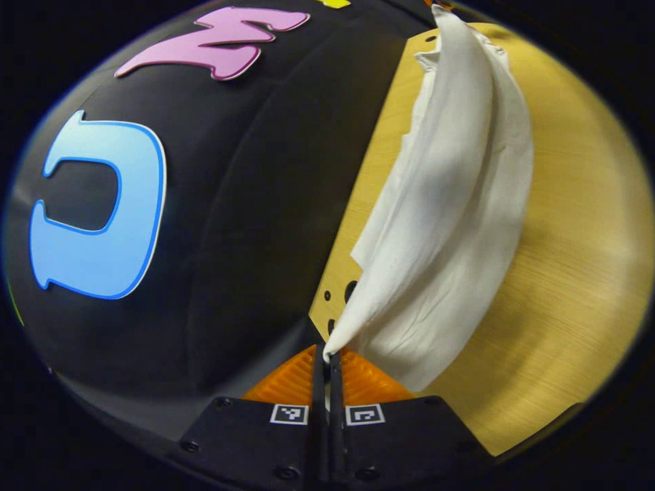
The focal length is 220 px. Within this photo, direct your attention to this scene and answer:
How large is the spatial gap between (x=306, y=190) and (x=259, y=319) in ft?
0.92

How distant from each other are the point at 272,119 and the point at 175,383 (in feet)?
1.97

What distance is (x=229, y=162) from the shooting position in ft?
0.85

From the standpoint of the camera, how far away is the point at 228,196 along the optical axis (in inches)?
10.96

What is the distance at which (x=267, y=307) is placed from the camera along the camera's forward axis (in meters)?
0.38

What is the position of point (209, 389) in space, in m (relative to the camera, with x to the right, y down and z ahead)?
(-0.266, 0.358, 0.329)

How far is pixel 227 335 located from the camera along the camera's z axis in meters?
0.35

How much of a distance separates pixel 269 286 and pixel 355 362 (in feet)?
0.95

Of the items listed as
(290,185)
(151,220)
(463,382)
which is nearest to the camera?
(463,382)

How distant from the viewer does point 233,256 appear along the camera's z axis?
314 mm

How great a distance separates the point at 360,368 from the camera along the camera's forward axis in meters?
0.10

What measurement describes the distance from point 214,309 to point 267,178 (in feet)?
0.84

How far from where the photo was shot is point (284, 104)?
26.4 cm

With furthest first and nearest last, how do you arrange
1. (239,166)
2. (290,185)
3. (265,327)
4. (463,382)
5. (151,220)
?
(265,327)
(290,185)
(239,166)
(151,220)
(463,382)

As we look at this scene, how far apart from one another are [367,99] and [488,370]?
0.52 meters

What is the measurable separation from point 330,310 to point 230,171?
1.118 feet

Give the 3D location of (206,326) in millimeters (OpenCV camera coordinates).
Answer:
(-214, 161, 317)

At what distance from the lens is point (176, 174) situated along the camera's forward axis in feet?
0.73

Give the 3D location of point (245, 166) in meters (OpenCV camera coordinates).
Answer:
(-0.116, -0.127, 0.276)

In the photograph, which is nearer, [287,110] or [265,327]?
[287,110]

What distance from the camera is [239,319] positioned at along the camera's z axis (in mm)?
353

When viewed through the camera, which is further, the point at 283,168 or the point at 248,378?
the point at 248,378

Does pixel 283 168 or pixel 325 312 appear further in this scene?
pixel 325 312
